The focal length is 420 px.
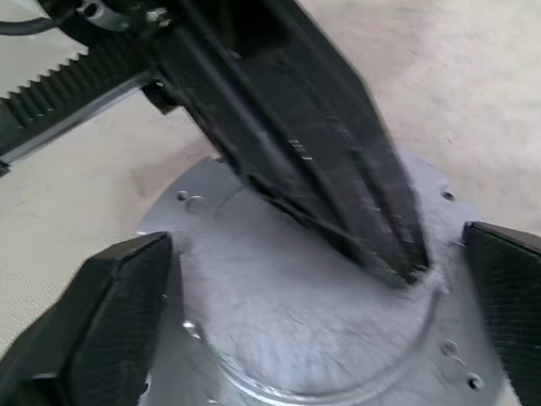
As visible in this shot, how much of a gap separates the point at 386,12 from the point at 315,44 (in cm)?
12.6

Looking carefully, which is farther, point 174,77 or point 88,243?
point 88,243

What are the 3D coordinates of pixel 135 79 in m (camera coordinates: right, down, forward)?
(-0.034, -0.031, 0.107)

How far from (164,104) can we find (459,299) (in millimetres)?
94

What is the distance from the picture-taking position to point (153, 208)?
11.0cm

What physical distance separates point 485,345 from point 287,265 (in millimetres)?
45

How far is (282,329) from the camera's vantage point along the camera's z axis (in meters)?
0.090

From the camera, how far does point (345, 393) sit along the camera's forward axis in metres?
0.083

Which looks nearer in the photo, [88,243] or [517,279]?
[517,279]

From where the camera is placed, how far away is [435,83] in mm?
170

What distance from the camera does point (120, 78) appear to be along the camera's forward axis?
0.347ft

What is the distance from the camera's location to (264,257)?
97 mm

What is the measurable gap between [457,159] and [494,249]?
74 mm

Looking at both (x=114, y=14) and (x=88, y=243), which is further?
(x=88, y=243)

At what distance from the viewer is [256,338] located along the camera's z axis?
0.090 meters

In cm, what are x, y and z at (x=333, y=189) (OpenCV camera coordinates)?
(1.3, -0.3, 8.8)

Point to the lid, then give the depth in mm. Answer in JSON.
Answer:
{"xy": [308, 353], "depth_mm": 88}

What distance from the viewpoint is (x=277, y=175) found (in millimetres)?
90
